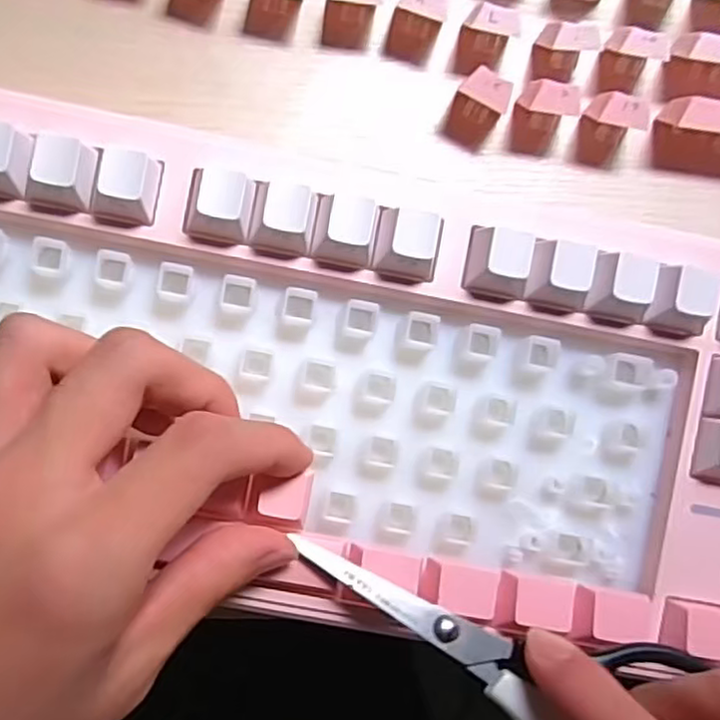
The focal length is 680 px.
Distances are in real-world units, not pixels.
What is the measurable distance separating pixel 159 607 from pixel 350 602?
0.206 feet

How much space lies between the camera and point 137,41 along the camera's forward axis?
9.49 inches

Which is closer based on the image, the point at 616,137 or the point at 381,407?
the point at 381,407

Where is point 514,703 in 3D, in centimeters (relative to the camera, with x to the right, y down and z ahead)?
(4.1, 9.5, 18.1)

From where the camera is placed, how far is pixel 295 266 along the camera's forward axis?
21.0 centimetres

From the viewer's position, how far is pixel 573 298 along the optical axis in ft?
0.713

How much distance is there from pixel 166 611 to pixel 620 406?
0.506ft

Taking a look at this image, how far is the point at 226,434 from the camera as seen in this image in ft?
0.520

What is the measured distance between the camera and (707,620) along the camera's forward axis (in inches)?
8.30

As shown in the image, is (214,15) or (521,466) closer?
(521,466)

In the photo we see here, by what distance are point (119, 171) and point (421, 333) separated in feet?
0.332

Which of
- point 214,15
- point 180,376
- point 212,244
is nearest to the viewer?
point 180,376

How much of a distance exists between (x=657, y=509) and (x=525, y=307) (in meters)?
0.076

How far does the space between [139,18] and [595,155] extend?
16.7cm

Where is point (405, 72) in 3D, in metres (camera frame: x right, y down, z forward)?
(0.012, -0.098, 0.264)

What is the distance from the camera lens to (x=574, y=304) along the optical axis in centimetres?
21.9

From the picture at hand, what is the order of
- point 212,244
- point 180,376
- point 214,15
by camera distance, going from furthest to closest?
point 214,15 > point 212,244 > point 180,376

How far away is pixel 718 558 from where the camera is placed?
0.731ft

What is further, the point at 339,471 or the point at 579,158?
the point at 579,158

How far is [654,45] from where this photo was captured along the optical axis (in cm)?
26.6

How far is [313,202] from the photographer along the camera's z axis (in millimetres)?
202

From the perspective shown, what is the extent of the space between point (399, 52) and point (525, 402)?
0.437ft

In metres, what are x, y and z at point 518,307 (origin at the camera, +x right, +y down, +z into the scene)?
(0.045, -0.013, 0.220)
